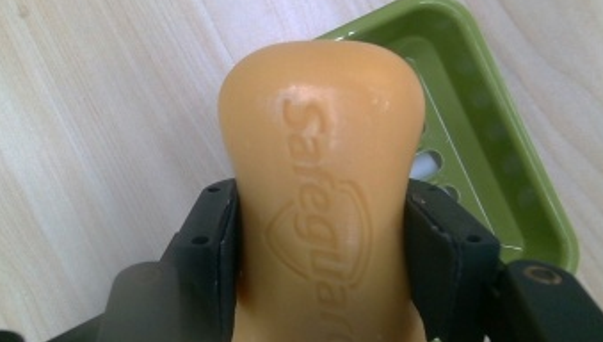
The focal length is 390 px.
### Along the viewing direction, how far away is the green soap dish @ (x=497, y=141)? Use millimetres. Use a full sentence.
In this image, the depth of the green soap dish @ (x=497, y=141) is roughly 159mm.

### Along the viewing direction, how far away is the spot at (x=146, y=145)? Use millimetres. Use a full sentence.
In this image, the depth of the spot at (x=146, y=145) is roughly 185mm.

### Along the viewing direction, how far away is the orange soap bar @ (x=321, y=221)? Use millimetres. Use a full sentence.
In this image, the depth of the orange soap bar @ (x=321, y=221) is roughly 79mm.

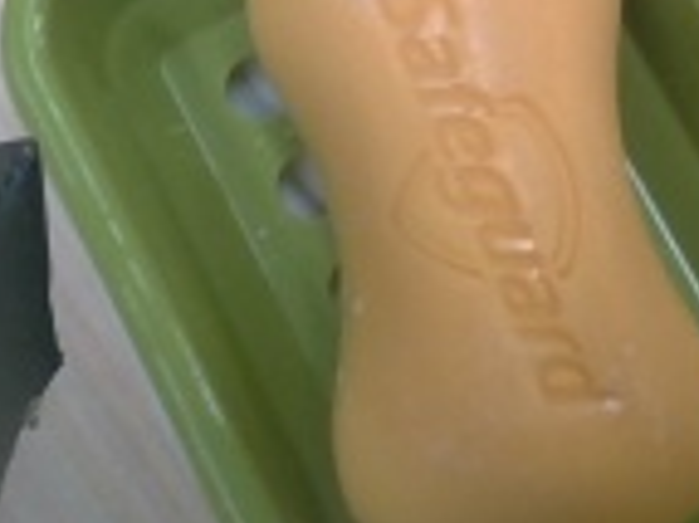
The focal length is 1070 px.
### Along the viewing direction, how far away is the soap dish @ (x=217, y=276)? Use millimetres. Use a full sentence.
In this image, the depth of the soap dish @ (x=217, y=276) is roughly 158mm.

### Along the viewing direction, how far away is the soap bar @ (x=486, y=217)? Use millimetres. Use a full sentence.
In this image, the depth of the soap bar @ (x=486, y=217) is roughly 130mm.

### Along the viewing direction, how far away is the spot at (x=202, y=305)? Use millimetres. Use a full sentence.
In this image, the depth of the spot at (x=202, y=305) is roughly 148mm.

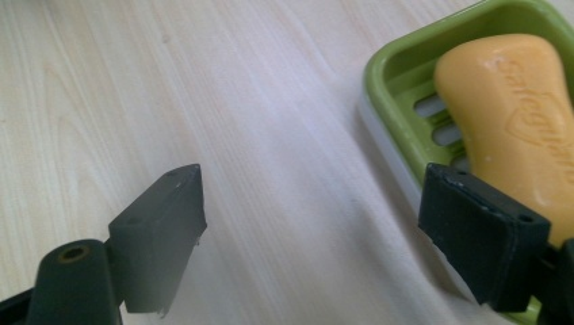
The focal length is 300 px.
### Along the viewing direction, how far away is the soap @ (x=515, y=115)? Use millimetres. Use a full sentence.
In this image, the depth of the soap @ (x=515, y=115) is roughly 116mm.

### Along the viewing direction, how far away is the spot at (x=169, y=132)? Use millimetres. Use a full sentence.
In this image, the depth of the spot at (x=169, y=132) is roughly 173mm.

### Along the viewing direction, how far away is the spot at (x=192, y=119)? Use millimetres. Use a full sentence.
In this image, the depth of the spot at (x=192, y=119) is roughly 174mm.

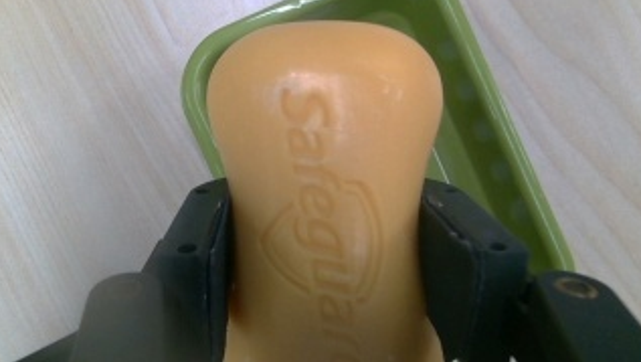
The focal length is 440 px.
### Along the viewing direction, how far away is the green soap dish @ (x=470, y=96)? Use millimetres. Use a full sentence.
In this image, the depth of the green soap dish @ (x=470, y=96) is roughly 147mm.

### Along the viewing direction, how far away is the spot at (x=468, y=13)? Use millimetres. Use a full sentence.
In this image, the depth of the spot at (x=468, y=13) is roughly 179mm.

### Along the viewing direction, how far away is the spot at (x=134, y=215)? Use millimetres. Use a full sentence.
In this image, the depth of the spot at (x=134, y=215) is roughly 168mm.

